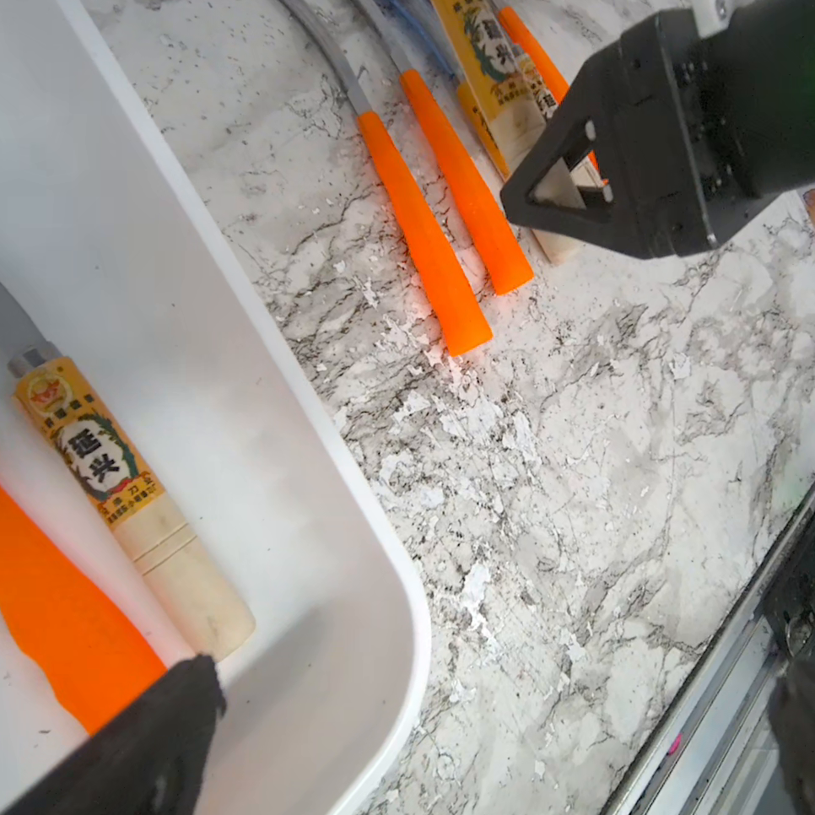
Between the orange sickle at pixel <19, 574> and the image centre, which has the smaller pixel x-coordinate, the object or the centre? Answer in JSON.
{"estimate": "the object"}

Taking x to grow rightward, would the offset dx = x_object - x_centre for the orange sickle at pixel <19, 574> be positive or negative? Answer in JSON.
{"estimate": "negative"}

